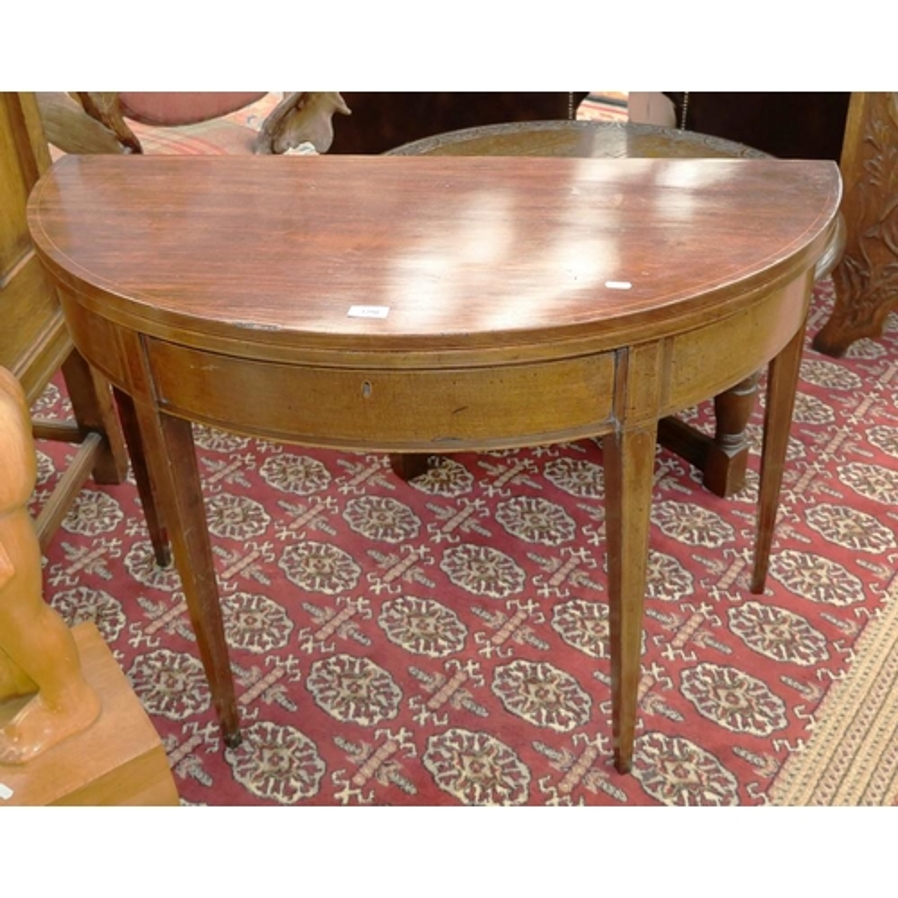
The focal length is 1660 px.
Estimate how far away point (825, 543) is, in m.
2.776
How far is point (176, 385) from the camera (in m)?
1.946
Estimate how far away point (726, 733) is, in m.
2.388
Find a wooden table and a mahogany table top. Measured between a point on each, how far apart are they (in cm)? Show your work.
Wooden table: at (431, 322), depth: about 182.4 cm
Mahogany table top: at (424, 243), depth: about 200.5 cm
Offset across the image: about 11.0 cm
Depth offset = 200.5 - 182.4 = 18.1 cm
Straight-line distance = sqrt(offset across the image^2 + depth offset^2) = sqrt(11.0^2 + 18.1^2) = 21.2 cm
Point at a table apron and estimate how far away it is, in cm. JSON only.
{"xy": [439, 388], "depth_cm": 186.1}
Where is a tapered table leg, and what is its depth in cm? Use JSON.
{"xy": [625, 572], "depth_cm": 209.1}
